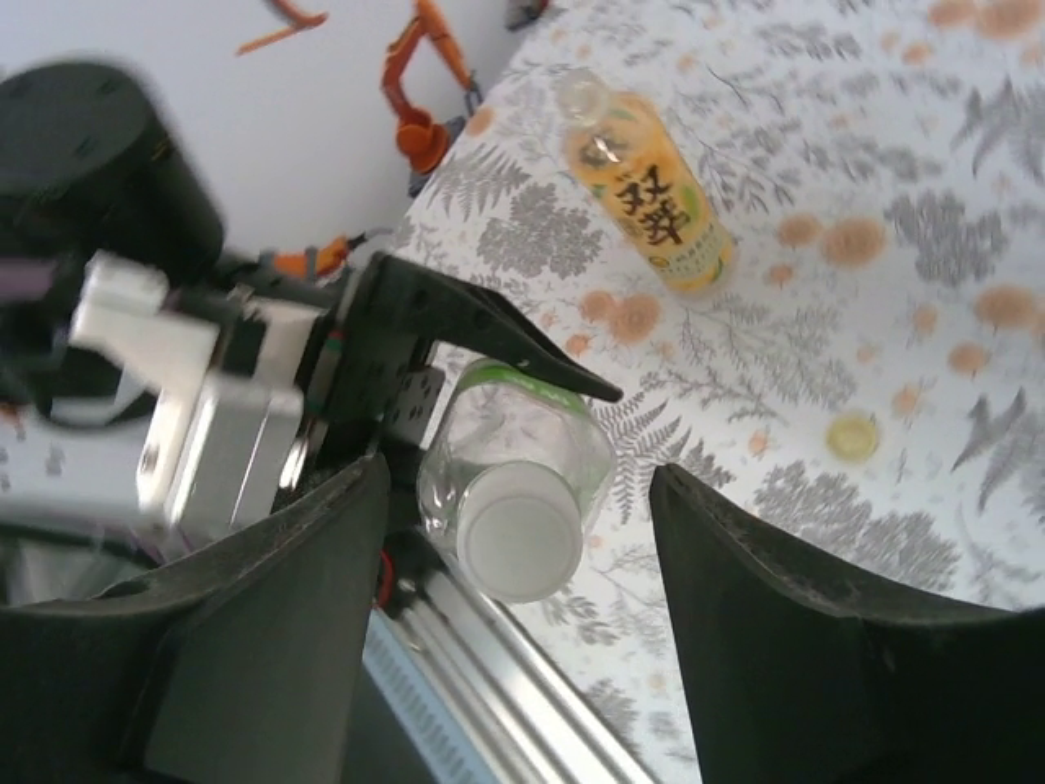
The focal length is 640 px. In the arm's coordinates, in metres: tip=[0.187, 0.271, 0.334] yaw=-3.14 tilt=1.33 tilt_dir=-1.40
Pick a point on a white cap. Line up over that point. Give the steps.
White cap: at (520, 538)
Going straight down, the gripper lands at: (552, 485)
Offset right in the picture ≈ -0.010 m
Offset up in the picture ≈ -0.012 m
Picture right, in the arm's axes = (cos(yaw), sin(yaw)) = (cos(-3.14), sin(-3.14)) = (-1.000, -0.002)
Picture up, in the arm's axes = (-sin(yaw), cos(yaw)) = (0.002, -1.000)
Move = offset right × picture right + offset up × picture up = -0.010 × (-1.000, -0.002) + (-0.012) × (0.002, -1.000) = (0.010, 0.012) m
Target = tip + move = (0.187, 0.271) + (0.010, 0.012) = (0.197, 0.283) m
Distance to move = √(0.010² + 0.012²) = 0.016 m
Lined up before the move (within 0.02 m)? 0.016 < 0.02, so yes
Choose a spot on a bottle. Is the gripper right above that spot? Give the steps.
Bottle: at (622, 154)
Going straight down, the gripper lands at: (552, 485)
Offset right in the picture ≈ -0.039 m, ignoring height (the point only appears right of the landing spot because of the viewpoint)
Offset up in the picture ≈ 0.238 m
Picture right, in the arm's axes = (cos(yaw), sin(yaw)) = (cos(-3.14), sin(-3.14)) = (-1.000, -0.002)
Picture up, in the arm's axes = (-sin(yaw), cos(yaw)) = (0.002, -1.000)
Move = offset right × picture right + offset up × picture up = -0.039 × (-1.000, -0.002) + 0.238 × (0.002, -1.000) = (0.039, -0.238) m
Target = tip + move = (0.187, 0.271) + (0.039, -0.238) = (0.226, 0.033) m
Distance to move = √(0.039² + (-0.238)²) = 0.241 m
Lined up (within 0.02 m)? 0.241 ≥ 0.02, so no
